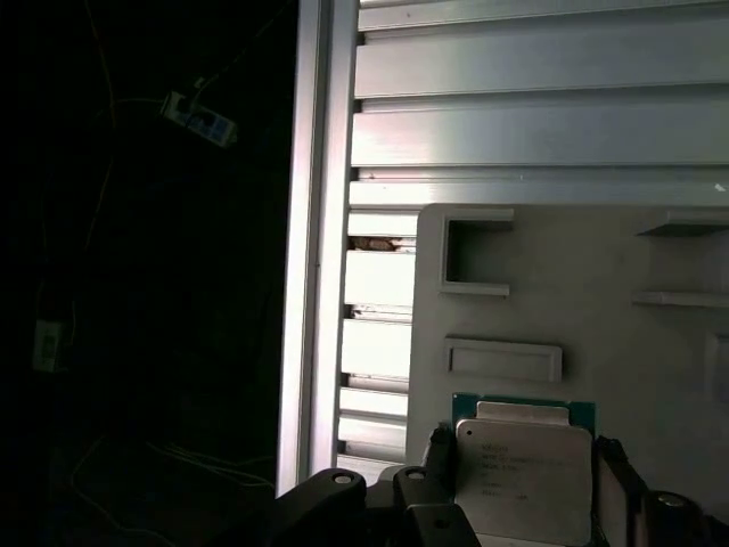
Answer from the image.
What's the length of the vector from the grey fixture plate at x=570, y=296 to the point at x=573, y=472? They're about 10 cm apart.
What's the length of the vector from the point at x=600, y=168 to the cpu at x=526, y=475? They're about 16 cm apart.
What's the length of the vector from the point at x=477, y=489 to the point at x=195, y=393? They're about 115 cm apart.
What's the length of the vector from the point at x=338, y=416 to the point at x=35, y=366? They're about 142 cm apart.
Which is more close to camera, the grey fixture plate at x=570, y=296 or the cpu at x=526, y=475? Looks like the cpu.
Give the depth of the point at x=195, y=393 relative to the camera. The depth is 118 cm.
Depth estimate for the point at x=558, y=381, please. Close to 22 cm.
